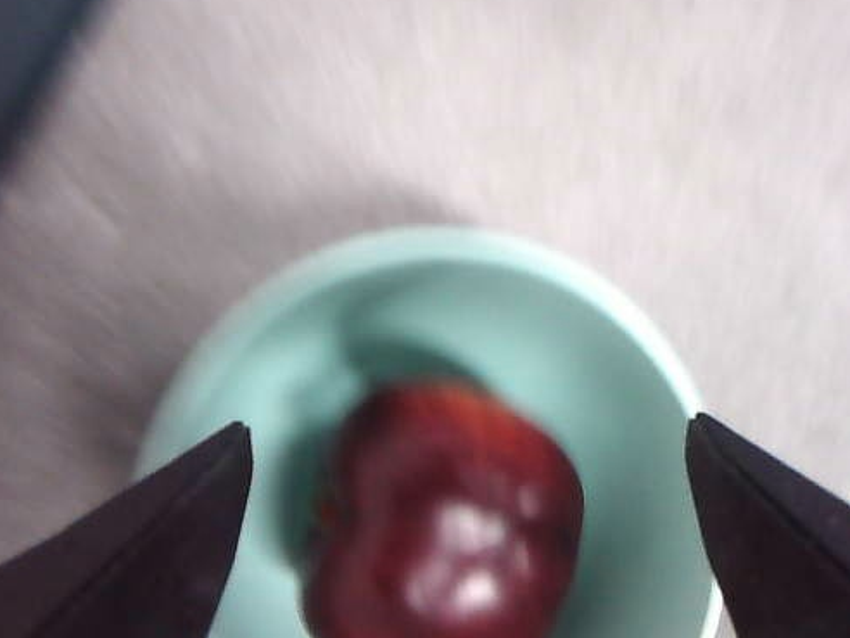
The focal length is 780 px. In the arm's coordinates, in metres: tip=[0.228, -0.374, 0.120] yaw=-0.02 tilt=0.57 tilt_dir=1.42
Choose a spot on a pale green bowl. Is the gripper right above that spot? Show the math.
Pale green bowl: at (484, 306)
Going straight down, the gripper lands at: (459, 433)
Error right in the image ≈ 0.008 m
Error up in the image ≈ 0.031 m
Image right, in the arm's axes = (cos(yaw), sin(yaw)) = (cos(-0.02), sin(-0.02)) = (1.000, -0.020)
Image up, in the arm's axes = (-sin(yaw), cos(yaw)) = (0.020, 1.000)
Move = error right * image right + error up * image up = 0.008 * (1.000, -0.020) + 0.031 * (0.020, 1.000) = (0.009, 0.031) m
New position = tip + move = (0.228, -0.374) + (0.009, 0.031) = (0.237, -0.343) m
Length of the move = sqrt(0.009^2 + 0.031^2) = 0.032 m
Lined up (within 0.02 m)? 0.032 >= 0.02, so no
